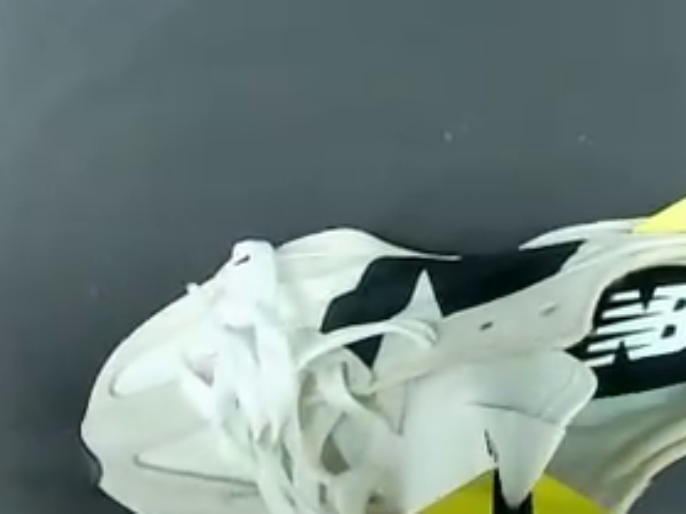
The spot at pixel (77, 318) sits 22.9 cm from the camera.
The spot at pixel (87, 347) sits 22.8 cm from the camera.
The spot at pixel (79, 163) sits 23.1 cm from the camera.
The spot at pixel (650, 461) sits 13.8 cm from the camera.
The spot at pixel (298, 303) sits 17.1 cm from the camera.
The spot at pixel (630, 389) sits 18.3 cm from the camera.
